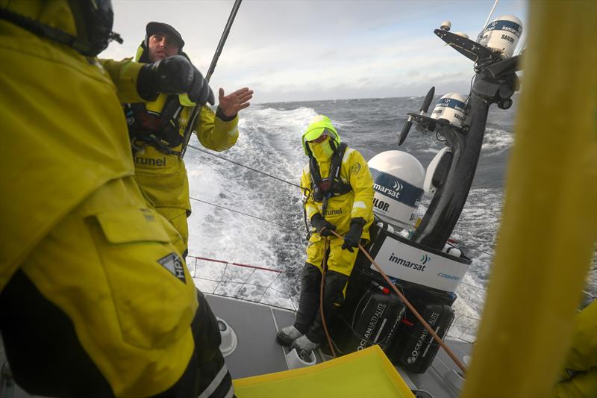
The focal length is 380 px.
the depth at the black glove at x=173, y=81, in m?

Close to 1.360 meters.

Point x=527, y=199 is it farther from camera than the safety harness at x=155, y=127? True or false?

false

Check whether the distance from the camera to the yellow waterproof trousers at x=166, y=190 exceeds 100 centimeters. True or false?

true

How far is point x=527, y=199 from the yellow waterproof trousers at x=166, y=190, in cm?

The distance is about 184.3 centimeters.

